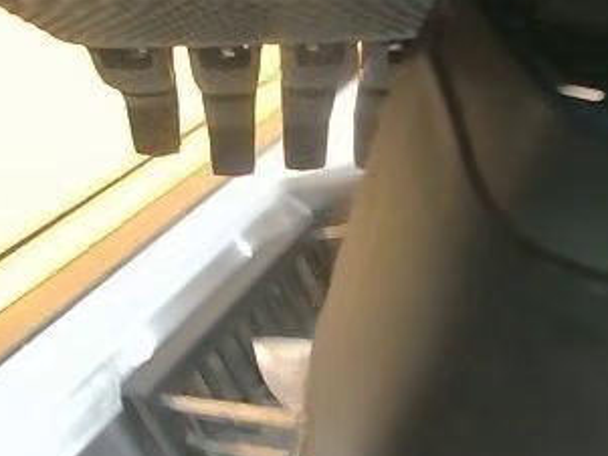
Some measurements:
Input: Tell me which of point (419, 331) and point (79, 418) is more distant from the lens.
Output: Point (79, 418)
Input: How far away does point (425, 452) sit from the point where this was shot? Use cm. Round it. Say it as you would aloud.
Output: Seven centimetres
Input: Guess how far point (164, 344) is from the lens. Use cm. Round it. Say it as you would aloud.
Output: Forty-three centimetres
